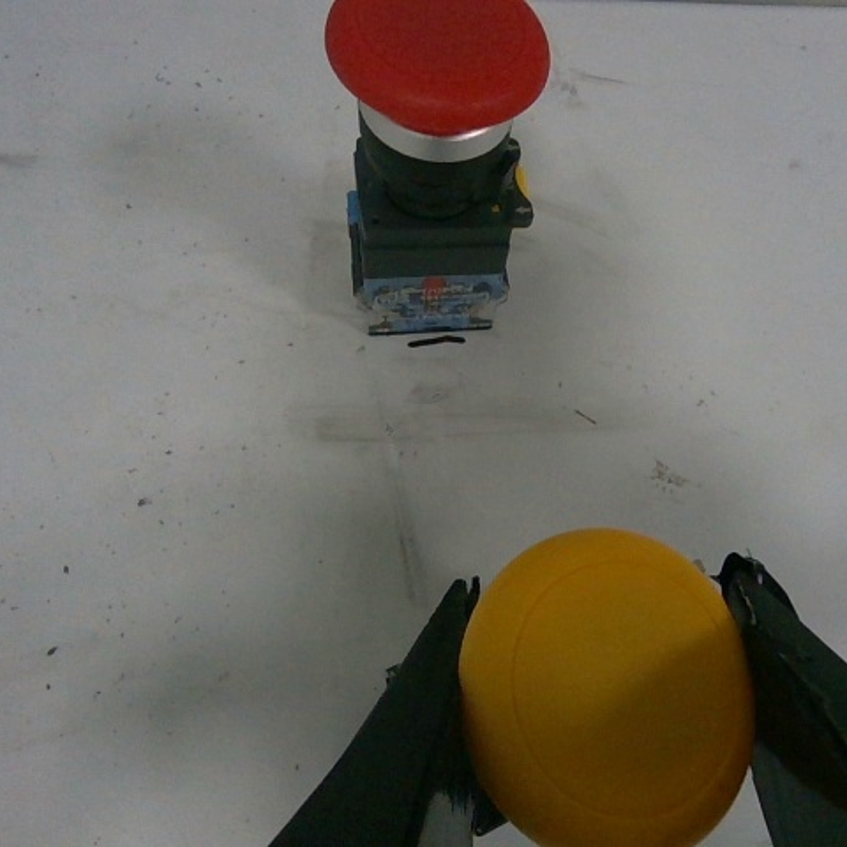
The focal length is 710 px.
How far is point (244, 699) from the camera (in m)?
0.14
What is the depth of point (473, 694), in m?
0.08
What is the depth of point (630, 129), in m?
0.23
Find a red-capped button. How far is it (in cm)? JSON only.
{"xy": [445, 66], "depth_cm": 12.0}
